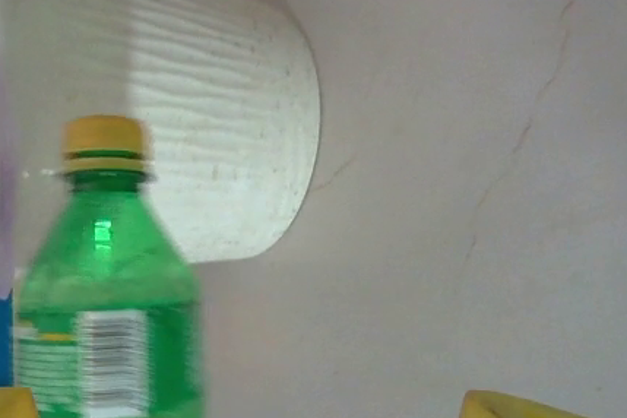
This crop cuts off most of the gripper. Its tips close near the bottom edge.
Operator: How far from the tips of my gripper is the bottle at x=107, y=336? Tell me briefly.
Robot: I estimate 8.3 centimetres.
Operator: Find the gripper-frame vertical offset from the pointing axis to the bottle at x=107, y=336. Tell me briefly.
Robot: Shift 3.5 centimetres down.
